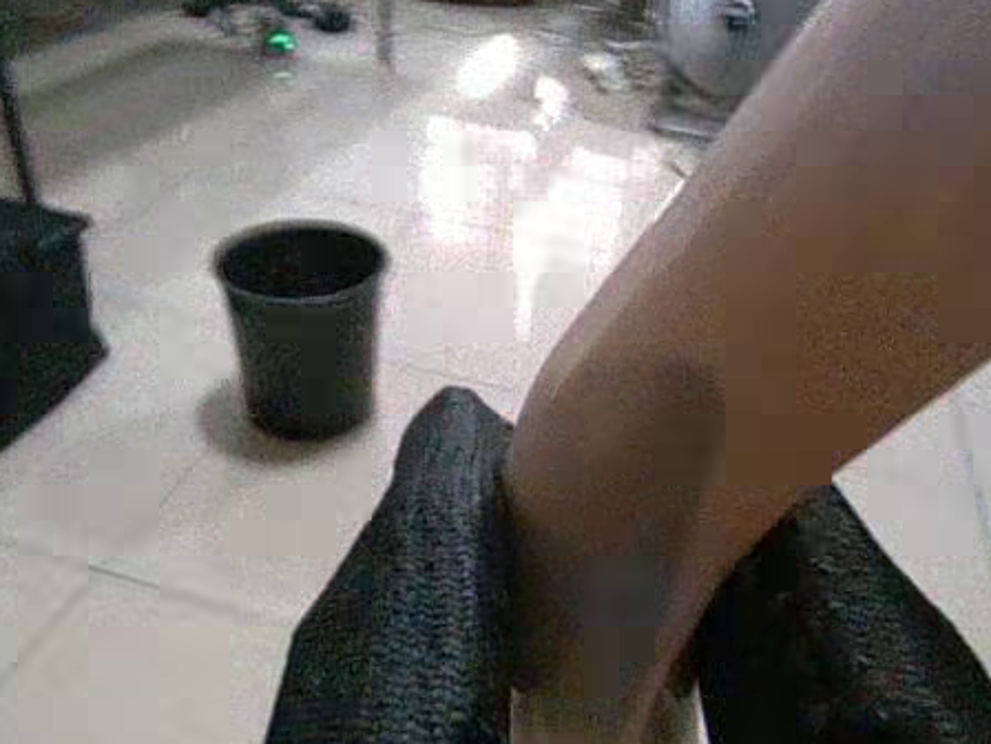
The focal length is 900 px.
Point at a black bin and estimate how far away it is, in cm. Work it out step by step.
Position in the image: (328, 313)
Edges: (235, 329), (374, 329)
Size in the image = 374 - 235 = 139 px
True size ≈ 17.1 cm
Depth = focal length * true size / size in the image = 900 * 17.1 / 139 = 110.7 cm
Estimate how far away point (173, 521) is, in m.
1.08
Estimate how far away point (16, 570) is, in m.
1.00
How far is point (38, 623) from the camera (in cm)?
94.7
